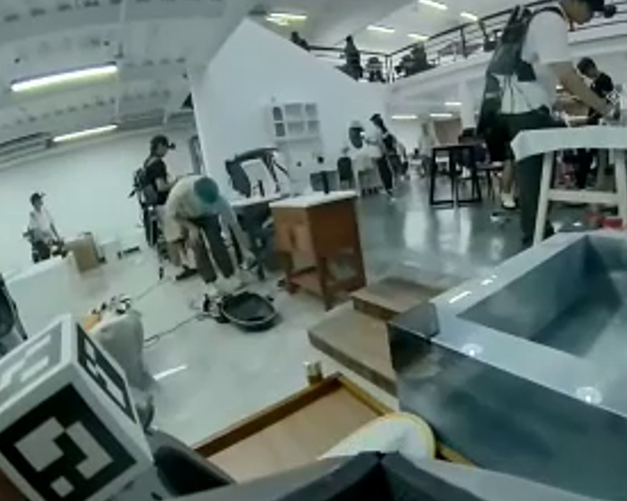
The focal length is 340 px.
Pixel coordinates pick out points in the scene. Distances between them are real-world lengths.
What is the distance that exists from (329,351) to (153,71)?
489.3 cm

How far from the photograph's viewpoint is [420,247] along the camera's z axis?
2.563m

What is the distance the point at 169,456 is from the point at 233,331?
89.26 inches

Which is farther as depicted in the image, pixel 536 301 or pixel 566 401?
pixel 536 301

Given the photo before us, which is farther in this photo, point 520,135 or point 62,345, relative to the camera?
point 520,135

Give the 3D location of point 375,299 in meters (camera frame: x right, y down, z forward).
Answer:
(0.358, 0.287, 1.973)

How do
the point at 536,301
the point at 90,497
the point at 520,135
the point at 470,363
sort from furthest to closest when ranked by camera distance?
the point at 520,135, the point at 536,301, the point at 470,363, the point at 90,497

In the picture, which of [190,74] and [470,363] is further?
[190,74]

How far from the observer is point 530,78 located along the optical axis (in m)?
1.581

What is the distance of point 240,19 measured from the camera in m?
3.313

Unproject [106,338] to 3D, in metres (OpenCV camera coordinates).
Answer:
(-1.057, 0.417, 1.620)

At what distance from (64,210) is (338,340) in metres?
6.321

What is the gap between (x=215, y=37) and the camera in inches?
150.44

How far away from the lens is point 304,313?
247.9 cm

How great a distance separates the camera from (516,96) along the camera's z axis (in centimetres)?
166.1

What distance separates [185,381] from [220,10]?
3559mm

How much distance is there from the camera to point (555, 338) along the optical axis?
1.376 feet

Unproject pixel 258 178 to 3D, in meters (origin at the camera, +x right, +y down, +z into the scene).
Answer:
(-0.653, -0.849, 4.097)

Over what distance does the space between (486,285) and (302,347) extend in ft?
5.638

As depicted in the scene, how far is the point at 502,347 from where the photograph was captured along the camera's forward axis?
0.830 ft

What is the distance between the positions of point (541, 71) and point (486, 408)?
2.016 meters

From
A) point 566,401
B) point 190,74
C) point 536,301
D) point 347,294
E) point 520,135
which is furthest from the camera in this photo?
point 190,74

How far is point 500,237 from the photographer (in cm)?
235.7
